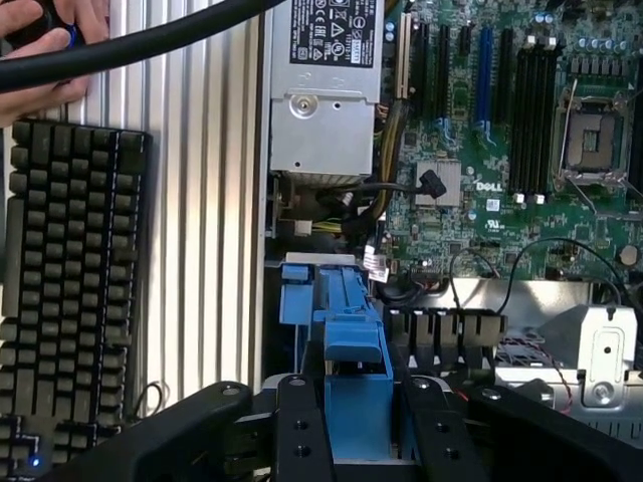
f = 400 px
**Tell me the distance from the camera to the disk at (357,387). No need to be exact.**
12 centimeters or so.

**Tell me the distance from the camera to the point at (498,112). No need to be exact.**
39 centimeters or so.

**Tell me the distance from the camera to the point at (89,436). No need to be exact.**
39 centimeters or so.

